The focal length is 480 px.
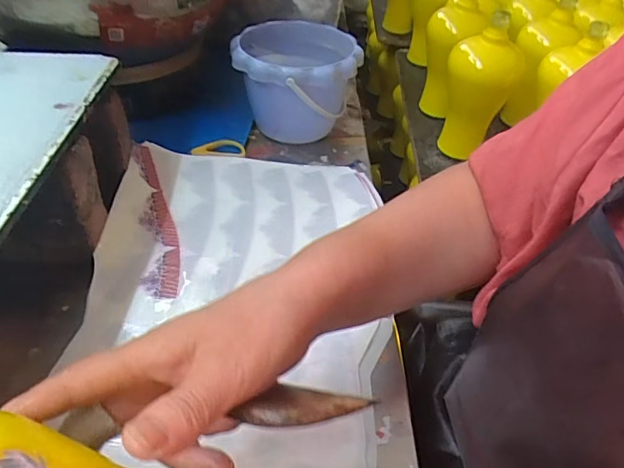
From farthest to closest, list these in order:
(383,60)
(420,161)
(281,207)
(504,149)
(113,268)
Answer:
(383,60) → (420,161) → (281,207) → (113,268) → (504,149)

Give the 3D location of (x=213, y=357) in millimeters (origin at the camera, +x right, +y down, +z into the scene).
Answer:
(-44, 55, 215)

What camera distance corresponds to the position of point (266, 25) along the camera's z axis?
60.3cm

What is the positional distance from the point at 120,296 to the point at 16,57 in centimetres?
25.2

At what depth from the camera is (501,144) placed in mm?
344

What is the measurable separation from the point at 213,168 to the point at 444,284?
0.318 m

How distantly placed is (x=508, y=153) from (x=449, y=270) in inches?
3.52

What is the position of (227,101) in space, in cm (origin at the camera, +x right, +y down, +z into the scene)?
(-12.7, -20.1, 72.8)

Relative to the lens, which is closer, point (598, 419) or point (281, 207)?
point (598, 419)

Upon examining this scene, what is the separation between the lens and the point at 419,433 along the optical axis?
37.7 centimetres

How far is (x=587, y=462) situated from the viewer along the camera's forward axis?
0.191 m

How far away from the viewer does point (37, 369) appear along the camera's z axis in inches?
14.78

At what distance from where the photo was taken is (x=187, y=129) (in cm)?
67.1

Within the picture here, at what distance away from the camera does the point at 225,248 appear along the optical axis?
1.561ft

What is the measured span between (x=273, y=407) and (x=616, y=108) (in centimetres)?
21.3

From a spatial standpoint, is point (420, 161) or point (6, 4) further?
point (420, 161)

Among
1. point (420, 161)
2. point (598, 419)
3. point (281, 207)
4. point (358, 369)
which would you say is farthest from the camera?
point (420, 161)

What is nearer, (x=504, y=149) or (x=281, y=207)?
(x=504, y=149)

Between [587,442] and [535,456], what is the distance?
30mm

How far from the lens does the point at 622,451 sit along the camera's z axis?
17.8cm

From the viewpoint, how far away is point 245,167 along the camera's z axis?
56.3 centimetres

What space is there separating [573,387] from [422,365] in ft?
0.705

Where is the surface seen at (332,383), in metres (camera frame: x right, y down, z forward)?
(0.016, 0.116, 0.374)
